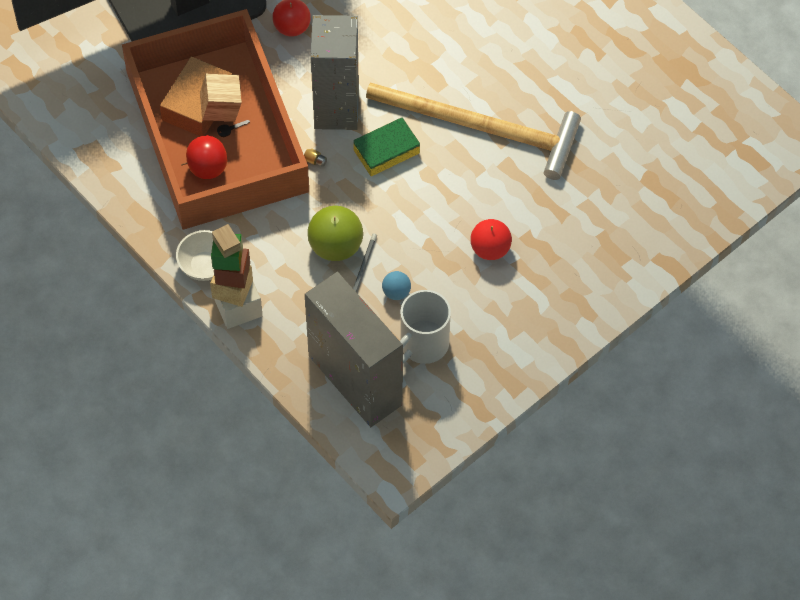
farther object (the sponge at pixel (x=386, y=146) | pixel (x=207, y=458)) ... pixel (x=207, y=458)
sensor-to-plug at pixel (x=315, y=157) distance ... 3.6 m
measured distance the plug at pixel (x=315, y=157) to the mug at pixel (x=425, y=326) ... 0.3 m
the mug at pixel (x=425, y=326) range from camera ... 3.4 m
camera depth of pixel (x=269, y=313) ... 3.5 m
